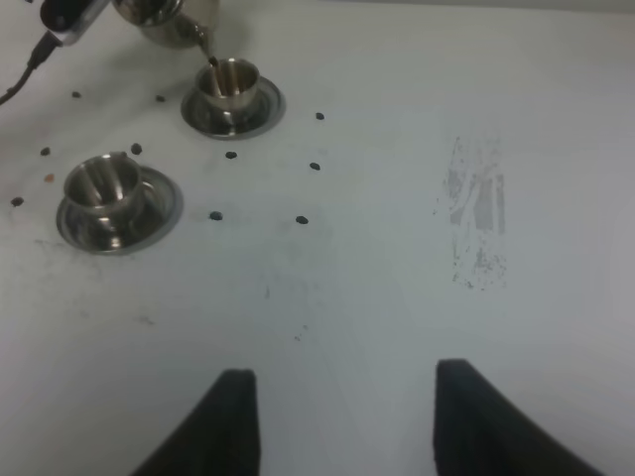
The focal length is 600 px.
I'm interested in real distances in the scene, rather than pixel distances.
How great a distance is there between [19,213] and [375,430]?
33.1 centimetres

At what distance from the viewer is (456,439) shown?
0.336 feet

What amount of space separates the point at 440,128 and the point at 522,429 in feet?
1.597

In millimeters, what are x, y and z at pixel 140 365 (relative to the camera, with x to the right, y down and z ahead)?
(-118, 83, 400)

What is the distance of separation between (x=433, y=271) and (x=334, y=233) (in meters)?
0.081

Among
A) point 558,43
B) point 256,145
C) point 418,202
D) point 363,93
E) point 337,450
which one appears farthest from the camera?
point 558,43

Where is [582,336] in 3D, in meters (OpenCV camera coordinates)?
(0.177, 0.065, 0.410)

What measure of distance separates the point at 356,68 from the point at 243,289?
0.288 metres

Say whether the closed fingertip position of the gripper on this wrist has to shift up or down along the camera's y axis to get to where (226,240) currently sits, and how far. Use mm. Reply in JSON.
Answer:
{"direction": "up", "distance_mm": 29}

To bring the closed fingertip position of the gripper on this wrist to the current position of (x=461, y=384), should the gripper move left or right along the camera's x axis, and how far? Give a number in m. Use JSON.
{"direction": "right", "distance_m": 0.022}

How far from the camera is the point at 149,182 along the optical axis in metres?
0.497

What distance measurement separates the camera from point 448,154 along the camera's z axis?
529 mm

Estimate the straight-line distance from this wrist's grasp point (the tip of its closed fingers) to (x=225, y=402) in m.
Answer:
0.027

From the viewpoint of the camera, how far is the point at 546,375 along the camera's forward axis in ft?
1.287

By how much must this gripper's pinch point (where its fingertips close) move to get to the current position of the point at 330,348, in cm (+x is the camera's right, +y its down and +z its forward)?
(0.5, 4.4, 28.6)

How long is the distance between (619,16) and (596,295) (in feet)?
1.303

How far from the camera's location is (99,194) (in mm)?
470

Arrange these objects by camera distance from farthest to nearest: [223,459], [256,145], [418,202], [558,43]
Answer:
[558,43]
[256,145]
[418,202]
[223,459]

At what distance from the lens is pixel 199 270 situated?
450mm

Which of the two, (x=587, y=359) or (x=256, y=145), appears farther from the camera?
(x=256, y=145)

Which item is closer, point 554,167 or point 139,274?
point 139,274

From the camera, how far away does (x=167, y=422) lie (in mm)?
375

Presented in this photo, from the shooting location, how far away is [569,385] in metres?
0.387

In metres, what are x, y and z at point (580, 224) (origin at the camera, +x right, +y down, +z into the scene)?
(0.203, -0.012, 0.474)

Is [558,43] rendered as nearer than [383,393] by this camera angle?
No

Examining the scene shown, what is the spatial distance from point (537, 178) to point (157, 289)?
31.9 centimetres

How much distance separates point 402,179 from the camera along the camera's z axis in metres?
0.509
